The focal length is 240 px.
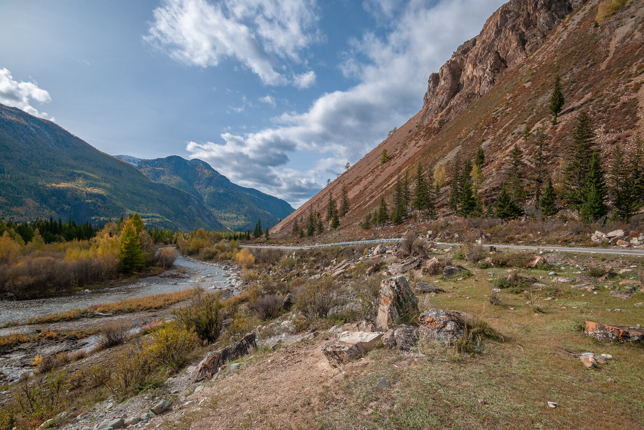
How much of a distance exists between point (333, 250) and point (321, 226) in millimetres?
38373

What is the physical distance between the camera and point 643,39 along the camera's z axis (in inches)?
1527

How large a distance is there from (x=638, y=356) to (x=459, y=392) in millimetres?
3704

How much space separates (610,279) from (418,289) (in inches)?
270

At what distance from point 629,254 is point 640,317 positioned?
7.81 m

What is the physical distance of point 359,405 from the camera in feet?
13.6

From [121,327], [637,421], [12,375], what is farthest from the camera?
[121,327]

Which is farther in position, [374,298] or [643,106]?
[643,106]

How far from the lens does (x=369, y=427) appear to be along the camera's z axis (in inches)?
143

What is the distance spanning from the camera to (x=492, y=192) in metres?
37.5

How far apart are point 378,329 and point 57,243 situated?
236ft

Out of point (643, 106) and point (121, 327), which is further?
point (643, 106)

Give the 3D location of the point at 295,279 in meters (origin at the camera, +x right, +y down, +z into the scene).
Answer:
(-2.53, 6.29, 23.77)

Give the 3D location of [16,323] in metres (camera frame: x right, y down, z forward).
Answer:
(-24.84, 8.83, 19.86)

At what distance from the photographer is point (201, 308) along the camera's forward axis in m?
12.6

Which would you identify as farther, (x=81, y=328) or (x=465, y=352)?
(x=81, y=328)

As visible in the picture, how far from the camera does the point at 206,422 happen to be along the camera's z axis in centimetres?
486

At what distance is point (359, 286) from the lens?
1196 centimetres

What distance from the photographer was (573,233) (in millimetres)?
16781

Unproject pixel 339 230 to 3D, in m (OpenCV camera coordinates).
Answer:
(4.29, 3.89, 60.06)

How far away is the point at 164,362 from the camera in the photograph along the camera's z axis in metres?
9.55

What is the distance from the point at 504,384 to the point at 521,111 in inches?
2474

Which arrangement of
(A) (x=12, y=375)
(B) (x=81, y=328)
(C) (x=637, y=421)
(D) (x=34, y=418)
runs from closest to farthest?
1. (C) (x=637, y=421)
2. (D) (x=34, y=418)
3. (A) (x=12, y=375)
4. (B) (x=81, y=328)
